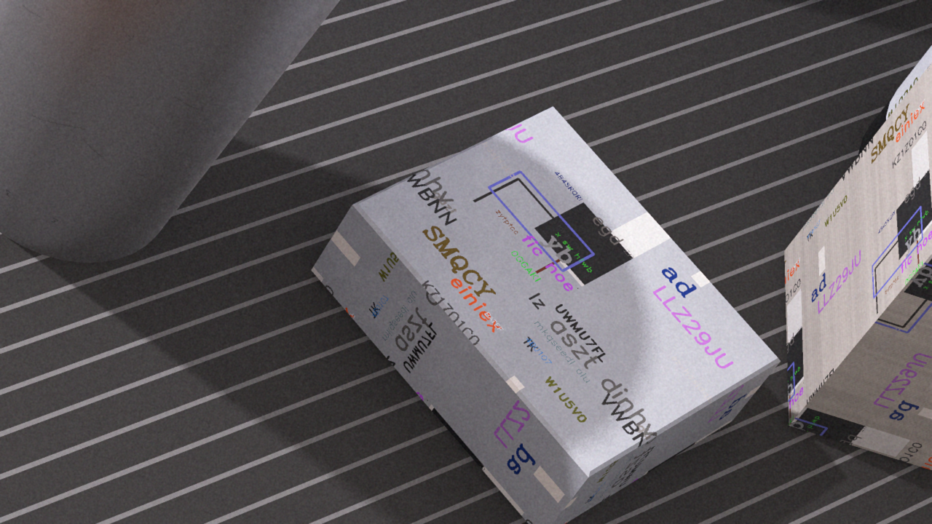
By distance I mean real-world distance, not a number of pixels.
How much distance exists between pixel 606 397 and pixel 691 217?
0.327ft

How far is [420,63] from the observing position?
87.3 cm

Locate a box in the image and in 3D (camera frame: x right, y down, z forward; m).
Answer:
(544, 317), at (0.018, 0.013, 0.799)

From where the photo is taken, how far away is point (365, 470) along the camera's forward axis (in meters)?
0.786

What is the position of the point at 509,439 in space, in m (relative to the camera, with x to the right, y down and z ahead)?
(0.010, 0.040, 0.789)

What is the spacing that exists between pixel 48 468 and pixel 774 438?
0.188m

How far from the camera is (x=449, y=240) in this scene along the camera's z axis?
2.631 ft

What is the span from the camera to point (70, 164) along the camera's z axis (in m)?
0.758

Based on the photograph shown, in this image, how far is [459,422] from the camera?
2.620 ft

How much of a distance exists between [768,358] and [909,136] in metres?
0.063

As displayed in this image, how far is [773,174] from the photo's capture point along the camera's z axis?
0.902 meters

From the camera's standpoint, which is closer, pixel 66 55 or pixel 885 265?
pixel 66 55

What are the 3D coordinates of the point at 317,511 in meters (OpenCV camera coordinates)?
(-0.033, 0.055, 0.773)

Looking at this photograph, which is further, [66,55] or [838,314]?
[838,314]

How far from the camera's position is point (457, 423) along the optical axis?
2.622 ft

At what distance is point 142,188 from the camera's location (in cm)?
76.6

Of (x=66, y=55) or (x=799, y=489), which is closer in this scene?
(x=66, y=55)

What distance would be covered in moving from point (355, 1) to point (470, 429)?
13.3 centimetres
